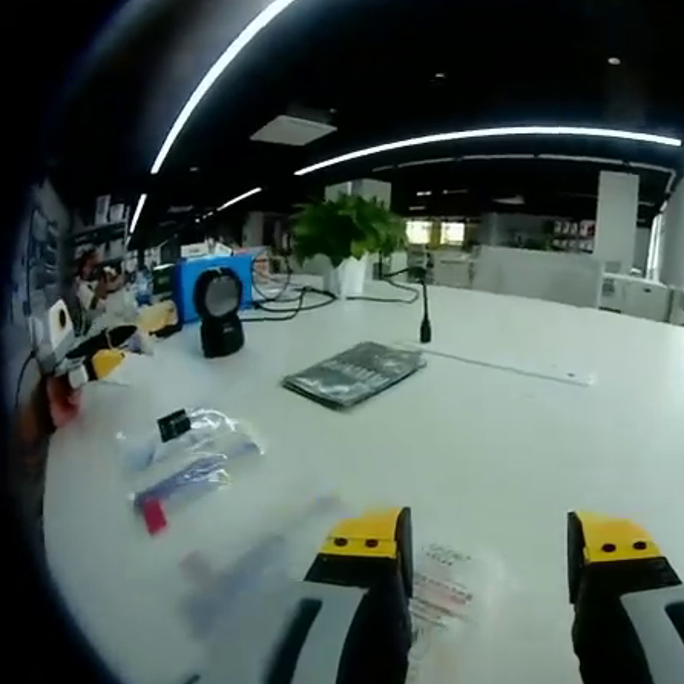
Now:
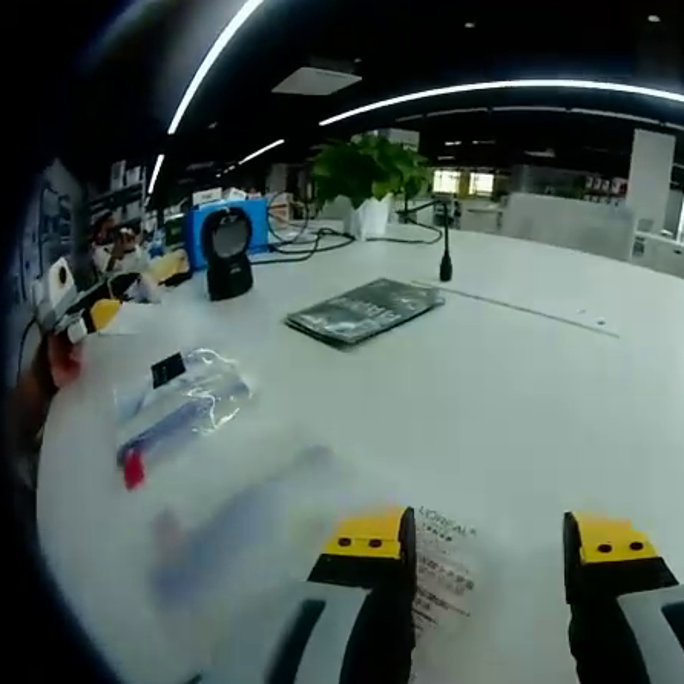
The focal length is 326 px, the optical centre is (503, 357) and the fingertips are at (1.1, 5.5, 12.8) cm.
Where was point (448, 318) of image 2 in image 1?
[432, 378]
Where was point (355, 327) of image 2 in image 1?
[348, 390]
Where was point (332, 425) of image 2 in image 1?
[339, 478]
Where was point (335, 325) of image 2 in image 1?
[330, 388]
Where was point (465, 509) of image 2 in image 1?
[464, 541]
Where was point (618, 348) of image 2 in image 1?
[597, 397]
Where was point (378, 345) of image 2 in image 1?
[371, 407]
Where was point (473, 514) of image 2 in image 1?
[471, 545]
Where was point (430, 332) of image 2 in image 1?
[417, 392]
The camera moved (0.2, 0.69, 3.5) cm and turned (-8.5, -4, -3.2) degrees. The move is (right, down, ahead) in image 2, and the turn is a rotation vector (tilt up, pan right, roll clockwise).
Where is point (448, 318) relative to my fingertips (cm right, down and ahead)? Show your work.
Match in image 1: (432, 378)
Lens distortion: small
Without the rotation = (432, 378) rotated by (8.5, 4, 3.2) degrees = (456, 326)
Parallax in x = 456 − 448 = 8 px, too small to triangulate
Depth by eye ≈ 34.2 cm
Right of the camera ≈ -5.9 cm
Down from the camera ≈ -4.2 cm
Offset = (right, down, depth) − fingertips = (-5.9, -4.2, 34.2) − (1.1, 5.5, 12.8) = (-7.0, -9.7, 21.4) cm
Would the fingertips close on that exact spot? no
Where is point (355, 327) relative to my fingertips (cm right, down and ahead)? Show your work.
Match in image 1: (348, 390)
Lens distortion: too large to triangulate
Depth by eye ≈ 28.3 cm
Right of the camera ≈ -14.0 cm
Down from the camera ≈ -2.8 cm
Offset = (right, down, depth) − fingertips = (-14.0, -2.8, 28.3) − (1.1, 5.5, 12.8) = (-15.1, -8.3, 15.5) cm
Would the fingertips close on that exact spot? no
